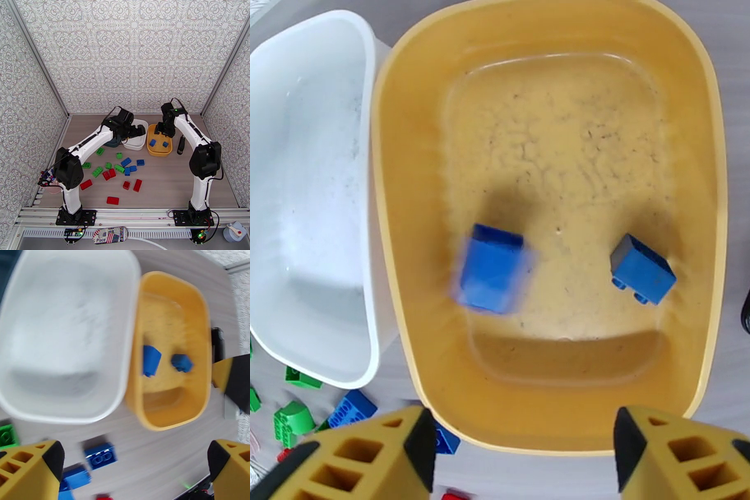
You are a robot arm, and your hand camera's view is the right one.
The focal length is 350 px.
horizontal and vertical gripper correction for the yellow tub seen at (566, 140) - Right by 1.9 cm and up by 5.4 cm.
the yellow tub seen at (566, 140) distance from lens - 19.6 cm.
